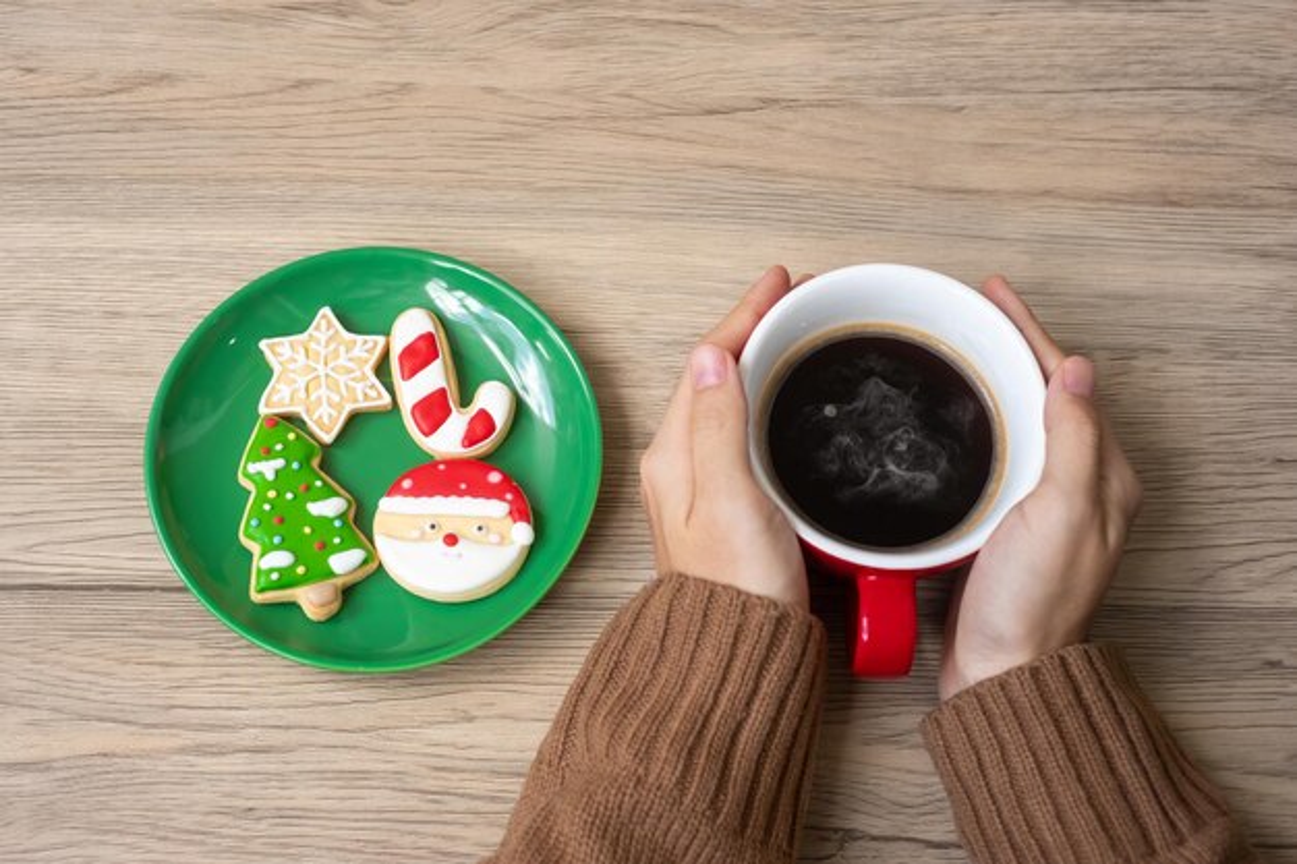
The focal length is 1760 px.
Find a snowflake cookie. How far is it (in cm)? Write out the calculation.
Pixel: (324, 376)
Edge pixels: (266, 388), (376, 367)
Size in the image = sqrt((376 - 266)^2 + (388 - 367)^2) = 112 px
Actual size ≈ 4.6 cm
Depth = focal length * actual size / size in the image = 1760 * 4.6 / 112 = 72.3 cm
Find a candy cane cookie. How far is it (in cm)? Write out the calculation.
Pixel: (442, 392)
Edge pixels: (394, 322), (485, 452)
Size in the image = sqrt((485 - 394)^2 + (452 - 322)^2) = 159 px
Actual size ≈ 6.5 cm
Depth = focal length * actual size / size in the image = 1760 * 6.5 / 159 = 71.9 cm
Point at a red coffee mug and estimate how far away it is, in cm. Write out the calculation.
Pixel: (976, 359)
Edge pixels: (898, 268), (902, 674)
Size in the image = sqrt((902 - 898)^2 + (674 - 268)^2) = 406 px
Actual size ≈ 15.3 cm
Depth = focal length * actual size / size in the image = 1760 * 15.3 / 406 = 66.3 cm
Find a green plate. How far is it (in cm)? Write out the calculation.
Pixel: (369, 448)
Edge pixels: (150, 498), (593, 398)
Size in the image = sqrt((593 - 150)^2 + (498 - 398)^2) = 454 px
Actual size ≈ 18.6 cm
Depth = focal length * actual size / size in the image = 1760 * 18.6 / 454 = 72.1 cm
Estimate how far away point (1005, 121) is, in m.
0.774
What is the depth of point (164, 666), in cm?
70.4
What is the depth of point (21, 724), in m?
0.698
